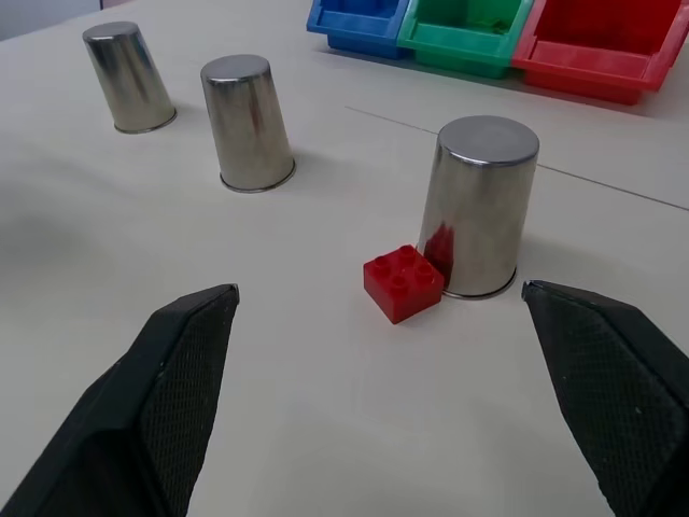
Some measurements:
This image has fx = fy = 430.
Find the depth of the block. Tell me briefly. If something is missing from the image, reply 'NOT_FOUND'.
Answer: Around 214 mm.
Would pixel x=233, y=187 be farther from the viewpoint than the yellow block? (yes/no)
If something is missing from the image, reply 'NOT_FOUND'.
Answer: NOT_FOUND
